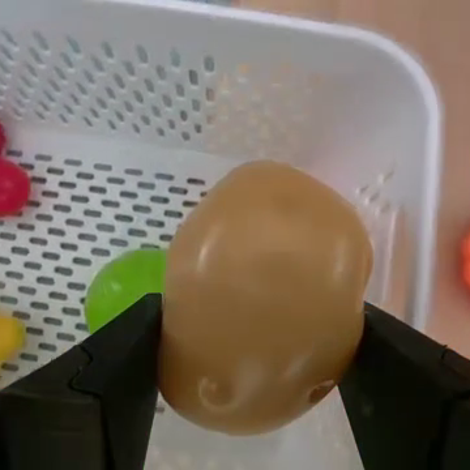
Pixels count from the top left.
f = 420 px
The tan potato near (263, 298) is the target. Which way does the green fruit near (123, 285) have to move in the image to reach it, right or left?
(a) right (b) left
(a)
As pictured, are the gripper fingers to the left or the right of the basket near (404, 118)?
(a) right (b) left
(b)
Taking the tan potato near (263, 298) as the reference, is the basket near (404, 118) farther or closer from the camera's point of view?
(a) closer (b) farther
(b)
